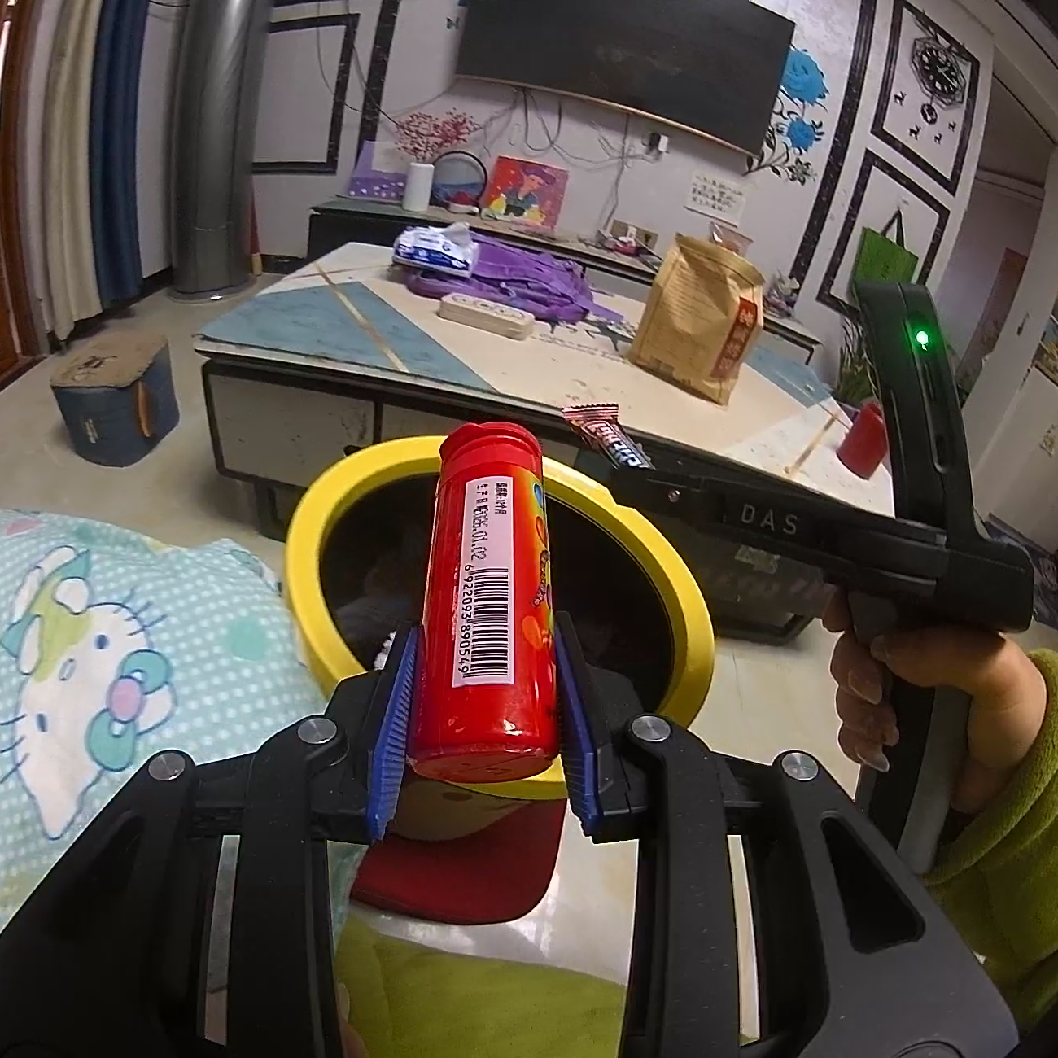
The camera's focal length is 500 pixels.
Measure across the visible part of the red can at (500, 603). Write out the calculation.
True size ~ 2.8 cm
Endpoints: (425, 603), (551, 603)
Apparent size = 551 - 425 = 126 px
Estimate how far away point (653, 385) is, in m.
0.754
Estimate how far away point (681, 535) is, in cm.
73.6
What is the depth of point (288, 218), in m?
1.906
